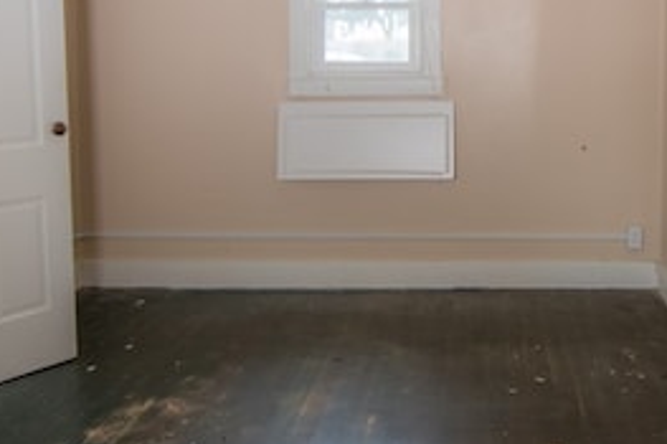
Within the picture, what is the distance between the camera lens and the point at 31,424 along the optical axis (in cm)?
281

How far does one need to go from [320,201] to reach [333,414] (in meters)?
1.40

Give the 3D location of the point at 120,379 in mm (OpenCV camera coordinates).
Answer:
(-790, 580, 3099)

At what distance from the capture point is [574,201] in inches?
140

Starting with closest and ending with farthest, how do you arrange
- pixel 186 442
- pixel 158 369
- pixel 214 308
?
pixel 186 442 < pixel 158 369 < pixel 214 308

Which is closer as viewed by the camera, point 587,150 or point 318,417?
point 318,417

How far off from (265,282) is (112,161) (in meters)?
1.03

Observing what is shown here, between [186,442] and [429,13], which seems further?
[429,13]

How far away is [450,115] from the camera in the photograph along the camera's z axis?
352cm

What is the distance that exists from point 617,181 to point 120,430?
2457 mm

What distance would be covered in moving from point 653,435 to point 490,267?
1.48m

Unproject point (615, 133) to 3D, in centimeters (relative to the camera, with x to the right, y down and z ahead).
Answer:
(146, -45, 341)

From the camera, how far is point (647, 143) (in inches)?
133

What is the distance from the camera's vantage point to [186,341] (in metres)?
3.40

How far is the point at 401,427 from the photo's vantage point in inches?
99.7

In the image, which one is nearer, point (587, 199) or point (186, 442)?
point (186, 442)

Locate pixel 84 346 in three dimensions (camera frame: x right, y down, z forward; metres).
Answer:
(-1.03, 0.50, 3.44)

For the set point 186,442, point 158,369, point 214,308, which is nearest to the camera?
point 186,442

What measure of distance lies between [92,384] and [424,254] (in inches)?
63.6

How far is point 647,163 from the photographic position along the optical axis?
11.2 feet

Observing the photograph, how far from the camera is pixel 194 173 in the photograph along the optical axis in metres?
3.93

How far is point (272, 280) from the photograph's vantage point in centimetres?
396

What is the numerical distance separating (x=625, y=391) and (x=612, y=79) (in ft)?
5.19
